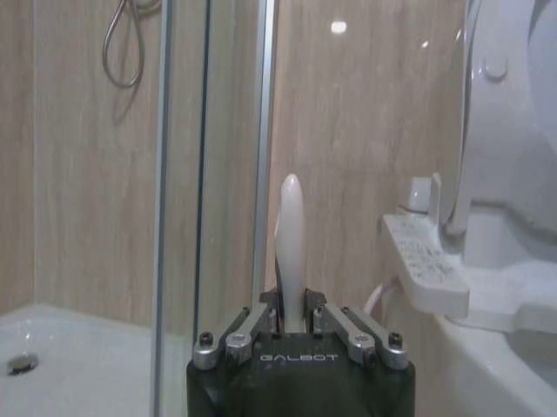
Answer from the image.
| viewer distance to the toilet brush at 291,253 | 193 mm |
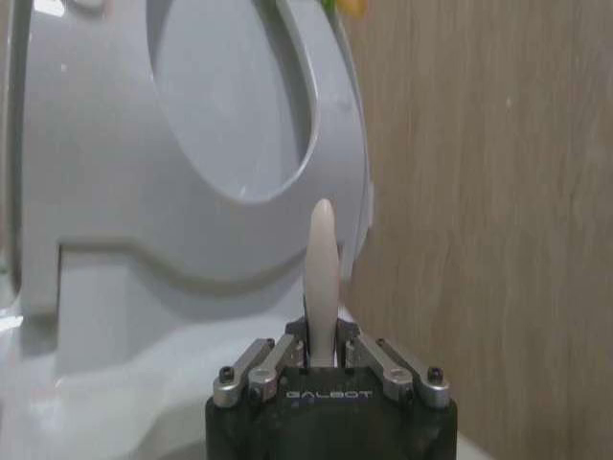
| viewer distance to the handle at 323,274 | 190 mm |
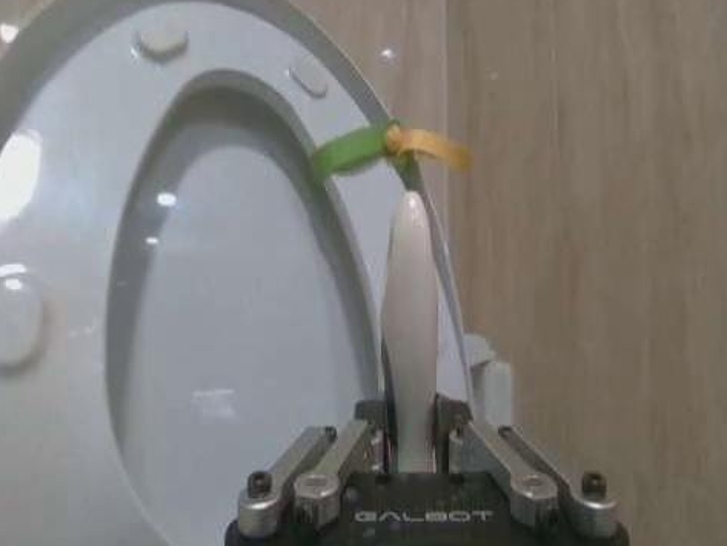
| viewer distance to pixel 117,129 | 384 mm |
